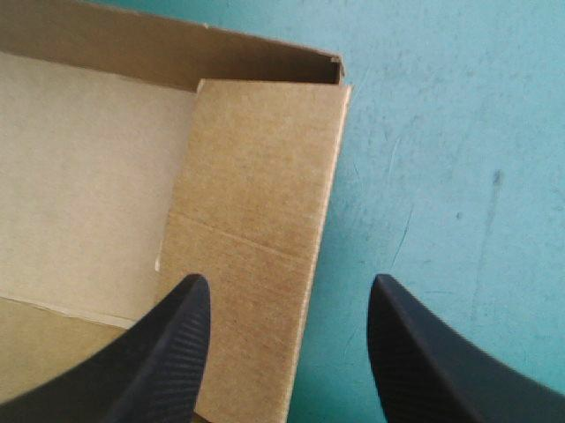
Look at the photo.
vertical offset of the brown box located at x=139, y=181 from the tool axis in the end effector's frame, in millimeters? 32 down
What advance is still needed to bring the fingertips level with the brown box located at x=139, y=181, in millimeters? 195
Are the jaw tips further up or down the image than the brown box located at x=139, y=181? down
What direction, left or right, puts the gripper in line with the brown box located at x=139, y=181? left
